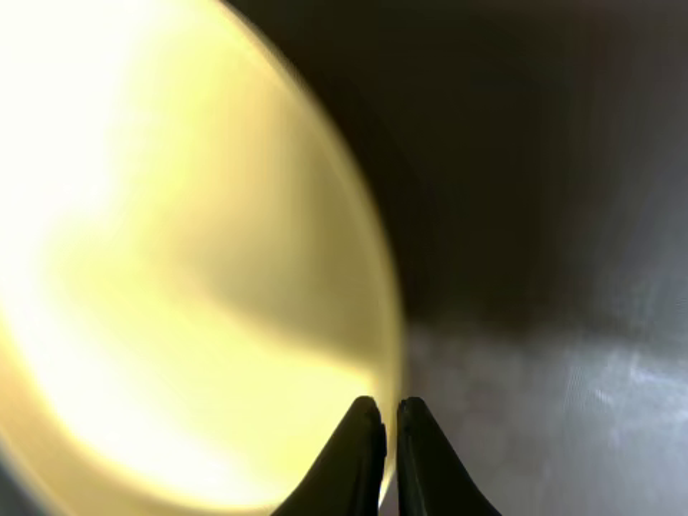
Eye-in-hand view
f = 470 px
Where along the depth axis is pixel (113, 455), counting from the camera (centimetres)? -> 17.3 centimetres or so.
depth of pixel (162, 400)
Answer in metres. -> About 0.158 metres from the camera.
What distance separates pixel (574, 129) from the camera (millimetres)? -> Roughly 101 millimetres.
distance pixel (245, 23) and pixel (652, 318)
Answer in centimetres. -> ~12.9 centimetres
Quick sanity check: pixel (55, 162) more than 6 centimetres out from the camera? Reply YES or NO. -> YES
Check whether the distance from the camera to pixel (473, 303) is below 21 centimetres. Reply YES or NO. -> YES
